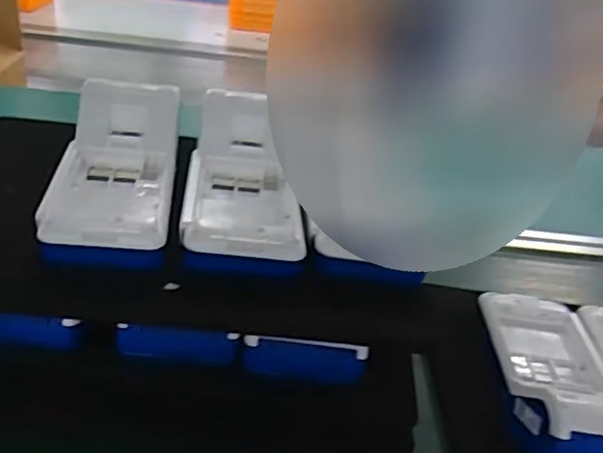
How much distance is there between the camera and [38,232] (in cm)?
34.9

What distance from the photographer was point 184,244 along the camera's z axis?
36.6 cm

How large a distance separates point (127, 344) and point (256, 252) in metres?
0.101

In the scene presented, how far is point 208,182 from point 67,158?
0.339ft

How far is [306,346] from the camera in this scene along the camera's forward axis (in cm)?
37.3

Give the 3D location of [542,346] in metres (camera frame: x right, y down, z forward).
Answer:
(0.217, 0.110, 0.572)

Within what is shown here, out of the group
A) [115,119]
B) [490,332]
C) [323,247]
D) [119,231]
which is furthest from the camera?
[490,332]

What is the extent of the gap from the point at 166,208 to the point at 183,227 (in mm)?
24

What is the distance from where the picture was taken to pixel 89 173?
0.441m

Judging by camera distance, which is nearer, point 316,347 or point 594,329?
point 316,347

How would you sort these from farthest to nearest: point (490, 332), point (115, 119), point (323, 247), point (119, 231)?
point (490, 332), point (115, 119), point (323, 247), point (119, 231)

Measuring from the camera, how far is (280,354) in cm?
37.3

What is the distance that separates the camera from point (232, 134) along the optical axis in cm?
47.3

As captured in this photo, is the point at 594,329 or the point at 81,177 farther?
the point at 594,329

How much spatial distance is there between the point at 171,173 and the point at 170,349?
0.135 meters

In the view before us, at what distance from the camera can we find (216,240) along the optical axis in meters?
0.369

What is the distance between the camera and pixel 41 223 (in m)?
0.354

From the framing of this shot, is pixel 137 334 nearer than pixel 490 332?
Yes

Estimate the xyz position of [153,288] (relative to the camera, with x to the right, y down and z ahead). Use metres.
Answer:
(-0.091, 0.037, 0.358)

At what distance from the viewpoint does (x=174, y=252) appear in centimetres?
36.4

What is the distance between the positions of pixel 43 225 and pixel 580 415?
350mm

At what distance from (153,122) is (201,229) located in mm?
131

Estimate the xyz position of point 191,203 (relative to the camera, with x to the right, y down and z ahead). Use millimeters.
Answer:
(-76, -16, 402)
